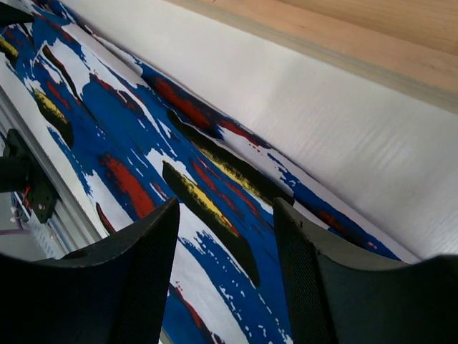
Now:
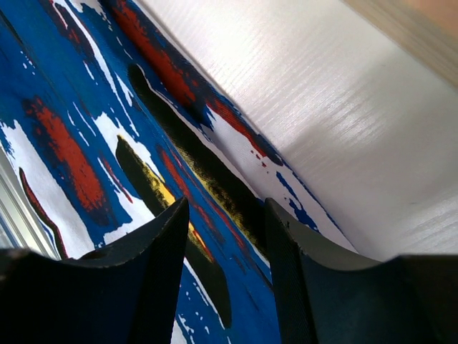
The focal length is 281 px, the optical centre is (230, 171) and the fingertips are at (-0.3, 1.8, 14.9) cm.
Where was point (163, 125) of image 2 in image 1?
[192, 141]
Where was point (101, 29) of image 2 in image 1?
[148, 94]
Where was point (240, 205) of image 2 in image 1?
[251, 179]
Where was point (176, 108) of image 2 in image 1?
[198, 129]
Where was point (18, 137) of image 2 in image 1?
[95, 180]
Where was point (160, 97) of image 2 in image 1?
[188, 125]
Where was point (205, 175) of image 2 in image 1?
[225, 166]
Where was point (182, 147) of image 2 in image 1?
[207, 152]
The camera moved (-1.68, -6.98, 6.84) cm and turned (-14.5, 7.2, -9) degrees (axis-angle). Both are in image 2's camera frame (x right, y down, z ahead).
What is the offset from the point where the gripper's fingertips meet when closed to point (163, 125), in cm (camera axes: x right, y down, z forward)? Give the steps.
In image 1: (192, 141)
Lens distortion: small
Without the rotation = (192, 141) rotated by (14.5, -7.2, 9) degrees = (163, 55)
Parallax in y = 55 − 125 = -70 px
Pixels from centre = 55 − 171 = -116 px
Depth = (focal length × move down − pixels from centre × move ahead) ÷ parallax = (281 × (-6.98) − (-116) × 6.84) ÷ (-70) = (-1961.38 − (-793.44)) ÷ (-70) = -1167.94 ÷ (-70) = 16.7 cm
Right of the camera = (x − centre x) × depth ÷ focal length = (163 − 230) × 16.7 ÷ 281 = -4.0 cm
Down from the camera = (y − centre y) × depth ÷ focal length = (125 − 171) × 16.7 ÷ 281 = -2.7 cm
From the fingertips = (right, down, depth) − fingertips = (-4.0, -2.7, 16.7) − (-0.3, 1.8, 14.9) = (-3.7, -4.5, 1.8) cm
Between the fingers? no
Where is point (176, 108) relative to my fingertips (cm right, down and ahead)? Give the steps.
In image 1: (198, 129)
Lens distortion: small
Without the rotation = (198, 129) rotated by (14.5, -7.2, 9) degrees = (171, 42)
Parallax in y = 42 − 108 = -66 px
Pixels from centre = 42 − 171 = -129 px
Depth = (focal length × move down − pixels from centre × move ahead) ÷ parallax = (281 × (-6.98) − (-129) × 6.84) ÷ (-66) = (-1961.38 − (-882.36)) ÷ (-66) = -1079.02 ÷ (-66) = 16.3 cm
Right of the camera = (x − centre x) × depth ÷ focal length = (176 − 230) × 16.3 ÷ 281 = -3.1 cm
Down from the camera = (y − centre y) × depth ÷ focal length = (108 − 171) × 16.3 ÷ 281 = -3.7 cm
From the fingertips = (right, down, depth) − fingertips = (-3.1, -3.7, 16.3) − (-0.3, 1.8, 14.9) = (-2.8, -5.5, 1.4) cm
Between the fingers? no
